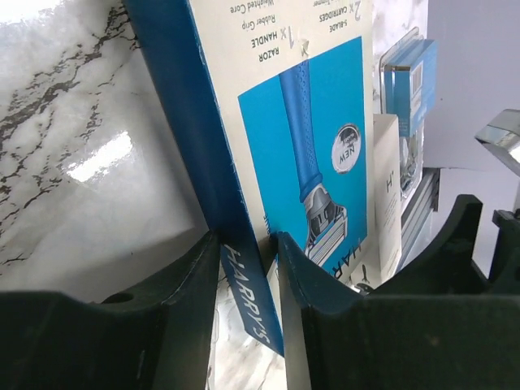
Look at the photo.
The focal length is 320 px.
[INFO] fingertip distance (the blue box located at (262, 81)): 7.0 cm
